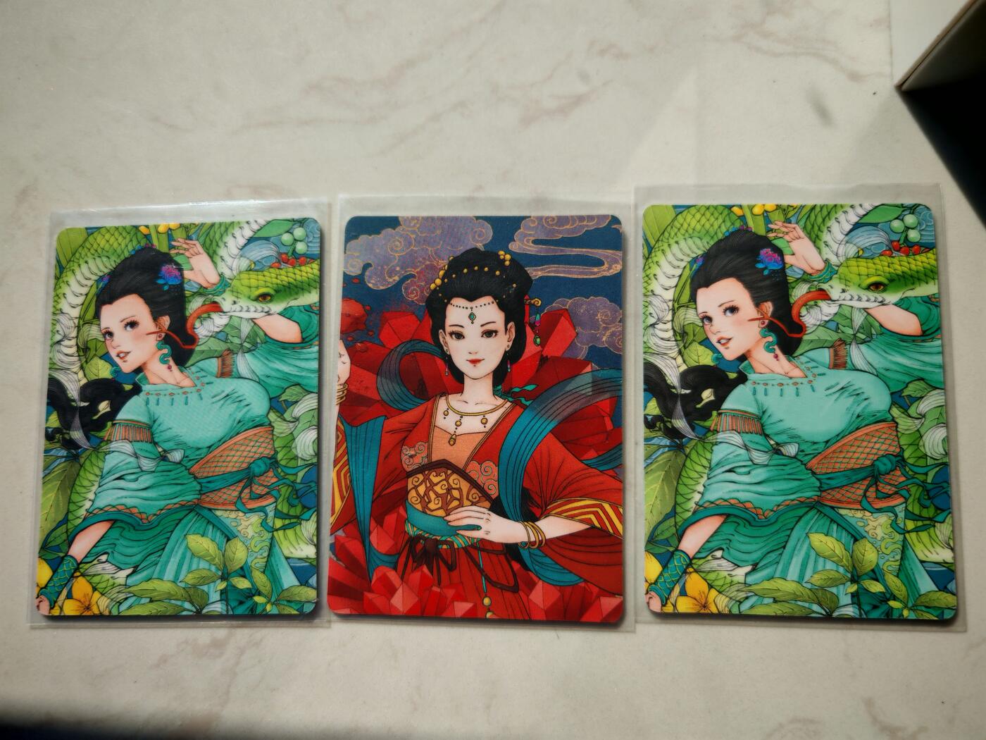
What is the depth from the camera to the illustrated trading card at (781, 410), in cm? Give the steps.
Opposite edges: (799, 205), (799, 616)
Actual size across the view ≈ 8.8 cm
Size in the image = 616 - 205 = 411 px
Focal length ≈ 770 px
Depth = focal length · actual size / size in the image = 770 · 8.8 / 411 = 16.5 cm
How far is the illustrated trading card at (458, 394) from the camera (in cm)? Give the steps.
Opposite edges: (476, 217), (476, 618)
Actual size across the view ≈ 8.8 cm
Size in the image = 618 - 217 = 401 px
Depth = focal length · actual size / size in the image = 770 · 8.8 / 401 = 16.9 cm
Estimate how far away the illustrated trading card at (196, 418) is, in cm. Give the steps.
Opposite edges: (178, 222), (178, 617)
Actual size across the view ≈ 8.9 cm
Size in the image = 617 - 222 = 395 px
Depth = focal length · actual size / size in the image = 770 · 8.9 / 395 = 17.3 cm
